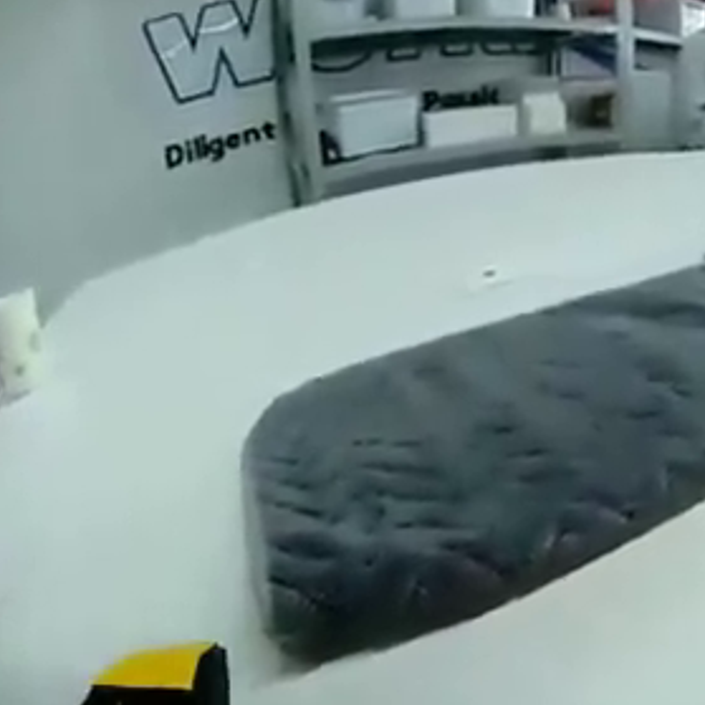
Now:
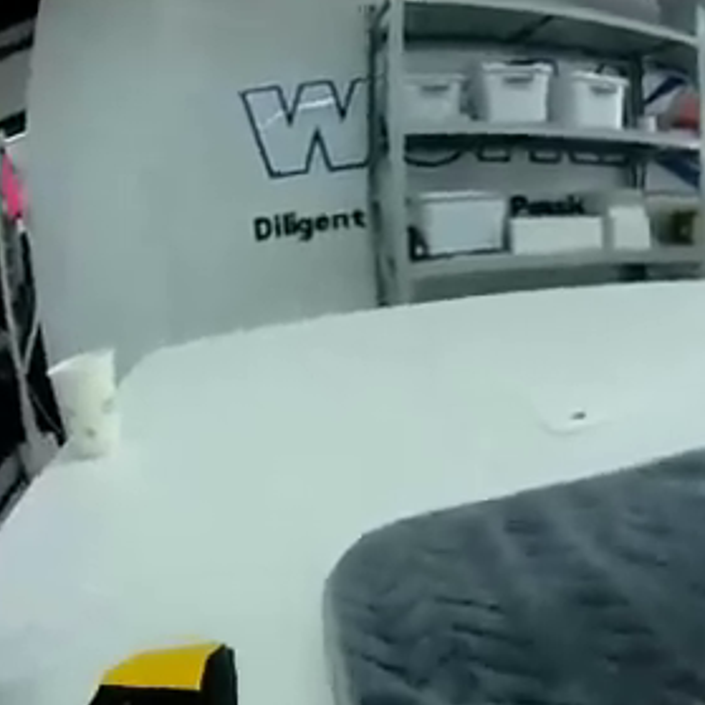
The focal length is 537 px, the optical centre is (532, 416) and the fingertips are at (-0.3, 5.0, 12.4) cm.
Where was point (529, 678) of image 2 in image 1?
[439, 503]
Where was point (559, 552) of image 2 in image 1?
[468, 388]
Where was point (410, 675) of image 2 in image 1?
[324, 515]
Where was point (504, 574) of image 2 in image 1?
[413, 414]
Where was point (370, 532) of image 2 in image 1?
[284, 394]
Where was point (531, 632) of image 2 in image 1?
[441, 462]
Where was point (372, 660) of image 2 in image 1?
[287, 507]
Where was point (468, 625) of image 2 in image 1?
[378, 462]
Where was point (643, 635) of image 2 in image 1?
[553, 455]
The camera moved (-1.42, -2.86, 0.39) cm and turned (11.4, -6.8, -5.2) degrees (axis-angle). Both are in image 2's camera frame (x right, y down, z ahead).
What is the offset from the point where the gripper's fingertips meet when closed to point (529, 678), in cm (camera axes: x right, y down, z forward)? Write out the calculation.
Match in image 1: (439, 503)
Lens distortion: too large to triangulate
Depth: about 17.5 cm
Right of the camera: about -0.1 cm
Down from the camera: about 9.3 cm
From the fingertips = (right, down, depth) - fingertips = (-0.1, 9.3, 17.5) - (-0.3, 5.0, 12.4) = (0.2, 4.3, 5.1) cm
Would the fingertips close on that exact spot? no
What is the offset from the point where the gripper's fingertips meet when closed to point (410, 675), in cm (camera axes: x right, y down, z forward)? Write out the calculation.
Match in image 1: (324, 515)
Lens distortion: too large to triangulate
Depth: about 17.4 cm
Right of the camera: about -4.4 cm
Down from the camera: about 9.4 cm
From the fingertips = (right, down, depth) - fingertips = (-4.4, 9.4, 17.4) - (-0.3, 5.0, 12.4) = (-4.1, 4.4, 5.0) cm
Would the fingertips close on that exact spot? no
